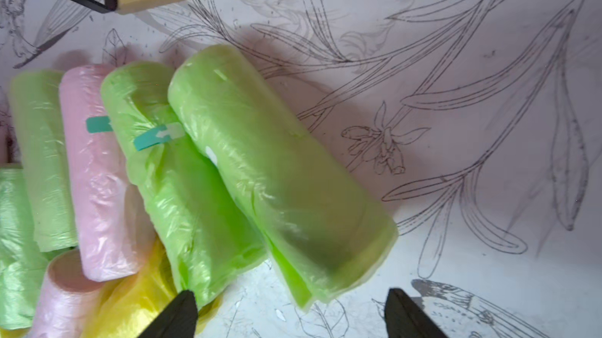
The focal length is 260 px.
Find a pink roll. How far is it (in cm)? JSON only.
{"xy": [111, 218], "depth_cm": 17.4}
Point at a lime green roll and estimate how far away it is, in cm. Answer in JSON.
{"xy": [33, 90], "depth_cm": 19.8}
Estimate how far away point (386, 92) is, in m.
0.15
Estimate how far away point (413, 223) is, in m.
0.15
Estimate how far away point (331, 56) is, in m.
0.16
